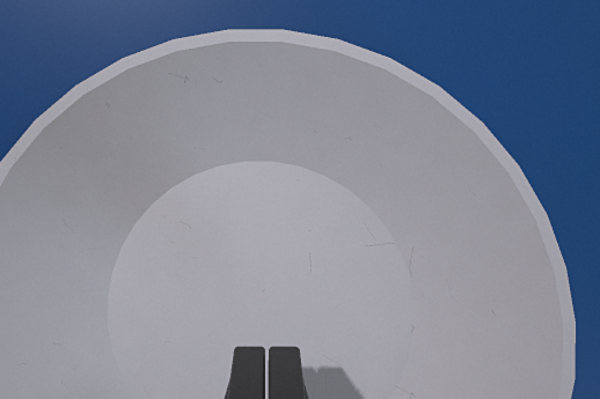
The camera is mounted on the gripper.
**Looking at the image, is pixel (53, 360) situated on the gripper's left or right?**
left

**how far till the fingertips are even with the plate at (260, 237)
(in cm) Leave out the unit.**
2.7

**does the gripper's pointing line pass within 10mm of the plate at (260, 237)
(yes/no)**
No.

